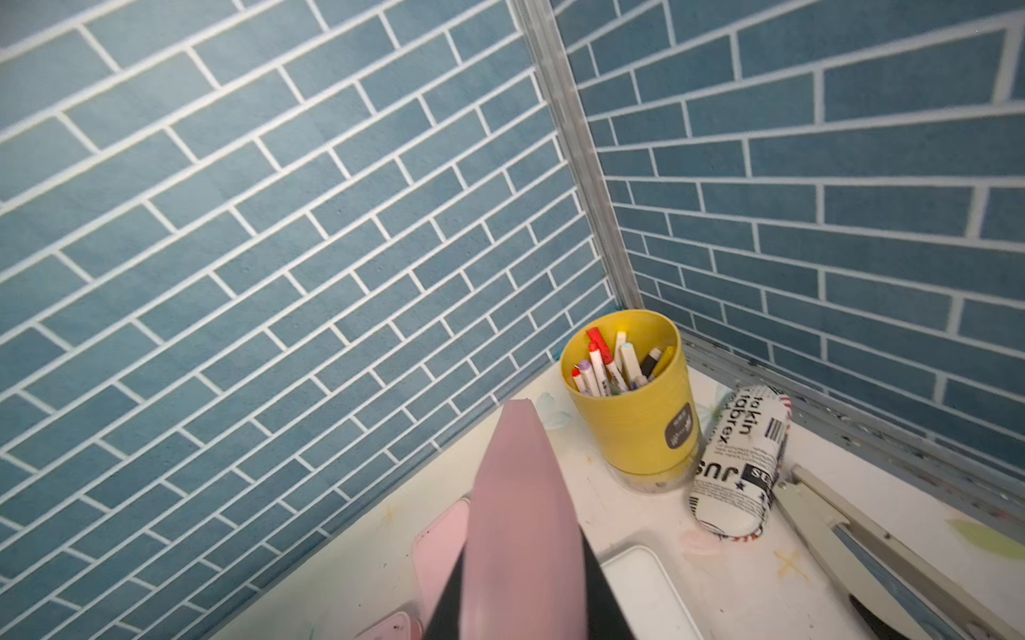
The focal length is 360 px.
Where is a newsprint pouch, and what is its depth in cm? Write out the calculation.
Position in the image: (739, 460)
Opposite edges: (718, 536), (766, 385)
Apparent size = √((766 − 718)² + (536 − 385)²) = 158 px
Actual size ≈ 15.9 cm
Depth = focal length × actual size ÷ apparent size = 360 × 15.9 ÷ 158 = 36.2 cm
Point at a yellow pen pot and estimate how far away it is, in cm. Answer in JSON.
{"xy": [632, 420], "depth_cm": 32.1}
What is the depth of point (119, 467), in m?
0.458
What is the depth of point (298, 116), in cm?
41.2
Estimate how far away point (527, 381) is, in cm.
64.2
